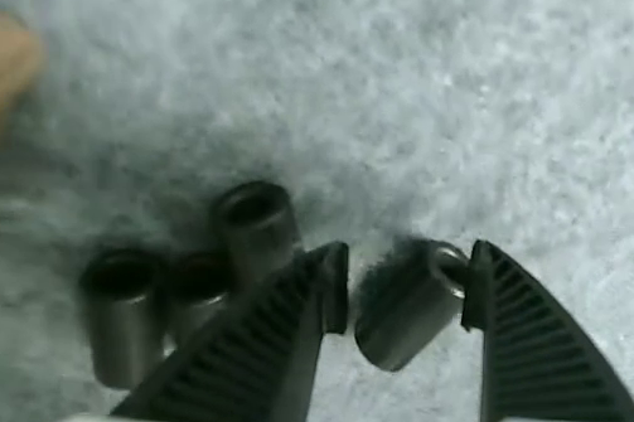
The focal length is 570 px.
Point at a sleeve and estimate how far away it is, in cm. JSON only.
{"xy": [403, 314], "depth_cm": 15.0}
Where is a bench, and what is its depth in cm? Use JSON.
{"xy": [535, 39], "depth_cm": 11.7}
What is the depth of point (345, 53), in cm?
11.8
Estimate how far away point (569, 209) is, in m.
0.142
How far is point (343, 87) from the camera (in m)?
0.122
